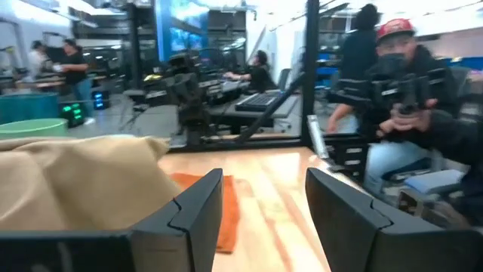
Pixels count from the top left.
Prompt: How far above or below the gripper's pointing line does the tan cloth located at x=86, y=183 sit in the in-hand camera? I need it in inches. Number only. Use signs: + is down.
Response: 2.0

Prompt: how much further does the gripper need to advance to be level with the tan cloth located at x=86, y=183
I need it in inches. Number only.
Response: 3.3

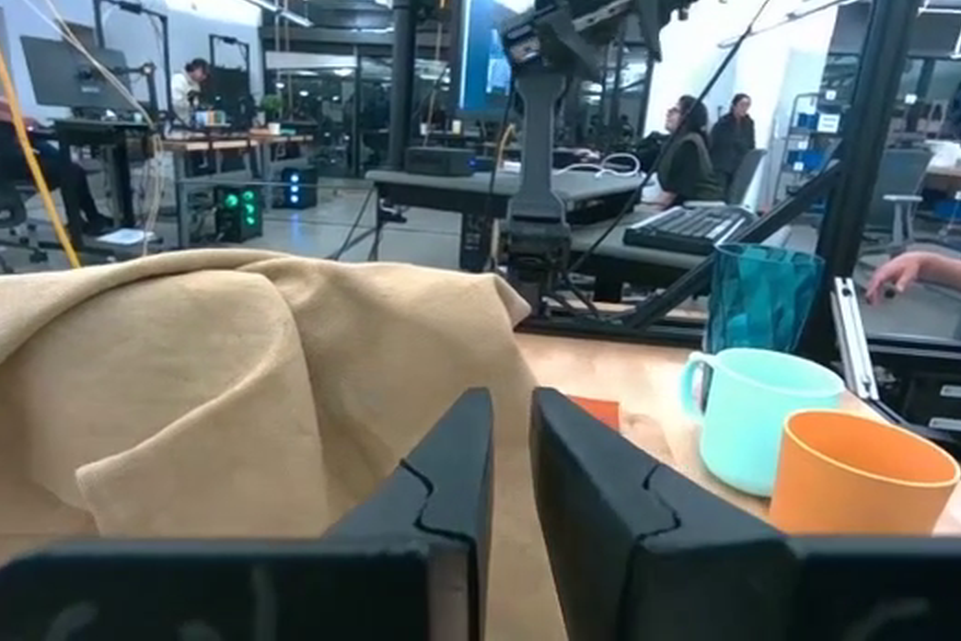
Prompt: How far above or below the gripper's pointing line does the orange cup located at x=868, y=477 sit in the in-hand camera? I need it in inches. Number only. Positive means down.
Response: 4.4

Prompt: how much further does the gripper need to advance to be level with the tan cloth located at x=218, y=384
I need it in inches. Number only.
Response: 3.6

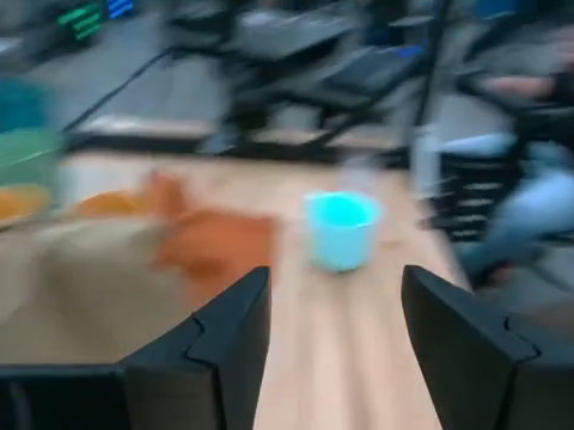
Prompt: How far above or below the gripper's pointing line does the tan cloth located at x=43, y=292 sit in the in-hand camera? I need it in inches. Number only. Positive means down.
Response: 4.0

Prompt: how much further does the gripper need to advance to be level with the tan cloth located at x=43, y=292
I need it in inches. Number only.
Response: 6.5

